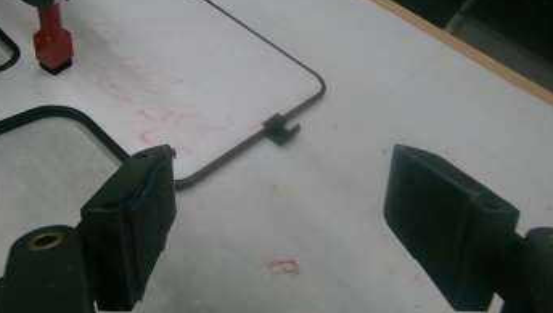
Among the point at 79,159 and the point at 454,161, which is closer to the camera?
the point at 79,159

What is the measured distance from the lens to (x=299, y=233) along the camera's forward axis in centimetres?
17.6

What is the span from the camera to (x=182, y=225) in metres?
0.159

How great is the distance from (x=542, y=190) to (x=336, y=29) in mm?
215

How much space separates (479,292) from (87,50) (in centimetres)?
23.1

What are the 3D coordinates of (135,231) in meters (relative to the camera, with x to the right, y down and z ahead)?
(-0.028, 0.015, 0.069)

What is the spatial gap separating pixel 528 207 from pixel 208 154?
219mm

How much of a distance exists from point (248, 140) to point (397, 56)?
21.2cm

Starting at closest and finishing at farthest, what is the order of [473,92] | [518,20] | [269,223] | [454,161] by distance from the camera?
[269,223], [454,161], [473,92], [518,20]

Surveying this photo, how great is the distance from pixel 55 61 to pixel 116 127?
0.052 metres

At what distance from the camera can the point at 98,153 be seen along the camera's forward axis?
0.555 ft

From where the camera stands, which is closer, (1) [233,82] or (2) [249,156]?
(2) [249,156]

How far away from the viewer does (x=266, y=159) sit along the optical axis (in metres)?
0.202

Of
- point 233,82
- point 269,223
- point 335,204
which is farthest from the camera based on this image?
point 233,82

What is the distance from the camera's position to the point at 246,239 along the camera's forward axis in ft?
0.538

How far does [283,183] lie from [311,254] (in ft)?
0.139

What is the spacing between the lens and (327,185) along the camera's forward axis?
0.204 metres

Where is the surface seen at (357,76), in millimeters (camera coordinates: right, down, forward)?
(67, -67, 297)

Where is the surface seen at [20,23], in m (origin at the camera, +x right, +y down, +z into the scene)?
(-0.163, -0.085, 0.210)

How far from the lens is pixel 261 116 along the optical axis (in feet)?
0.723

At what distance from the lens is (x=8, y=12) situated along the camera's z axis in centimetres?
21.5

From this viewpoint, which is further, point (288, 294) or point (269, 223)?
point (269, 223)

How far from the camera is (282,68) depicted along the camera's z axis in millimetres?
264
